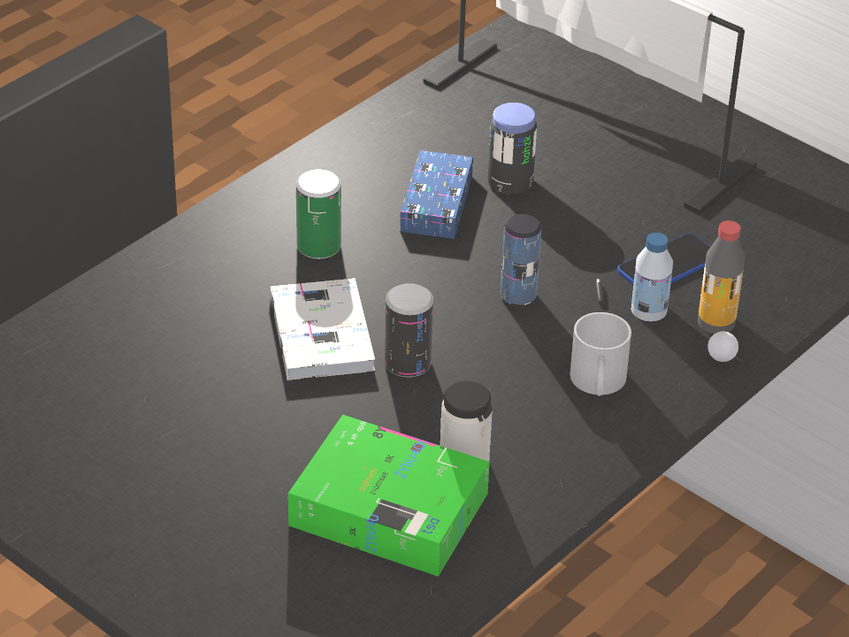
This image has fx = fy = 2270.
Query: Find the distance between pixel (508, 434) and the camera.
[A] 3.08 metres [B] 1.84 metres
Result: [A] 3.08 metres
Query: What's the distance from my viewpoint to the book at pixel (322, 329)?
[A] 1.69 metres [B] 3.21 metres
Result: [B] 3.21 metres
Query: Depth estimate for the box at pixel (389, 495), please.
[A] 0.31 metres [B] 0.66 metres [C] 1.38 metres [D] 2.90 metres
Result: [D] 2.90 metres
Query: Determine whether the can at pixel (520, 259) is positioned at a distance of less than 2 metres from the camera.
[A] No [B] Yes
Result: [A] No
Query: From where the camera stands, is pixel (783, 101) or pixel (394, 553) closer?
[A] pixel (394, 553) [B] pixel (783, 101)
Result: [A] pixel (394, 553)
